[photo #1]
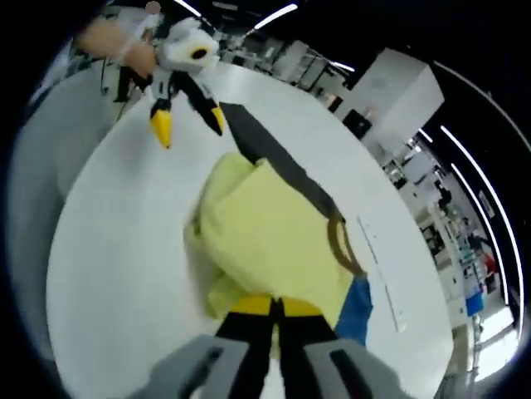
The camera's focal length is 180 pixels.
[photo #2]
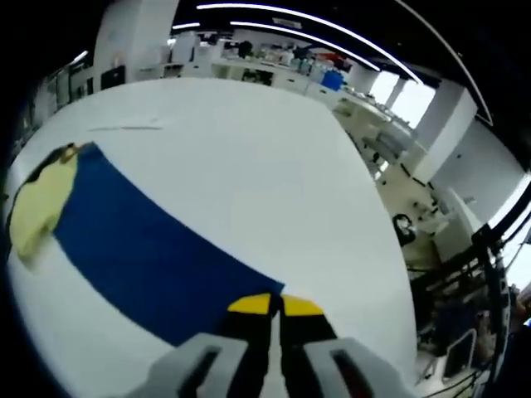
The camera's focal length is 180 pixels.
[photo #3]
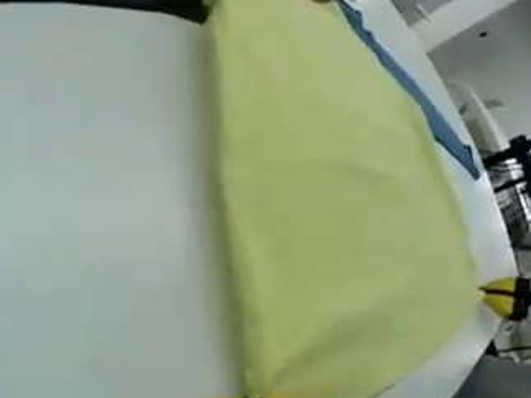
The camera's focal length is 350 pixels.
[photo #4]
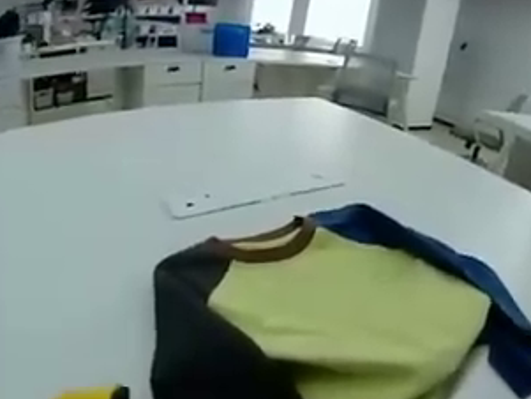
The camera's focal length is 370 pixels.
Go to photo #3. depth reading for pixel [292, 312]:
145 millimetres
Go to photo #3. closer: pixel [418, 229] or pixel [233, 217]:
pixel [233, 217]
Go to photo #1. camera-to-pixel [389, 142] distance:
2060 millimetres
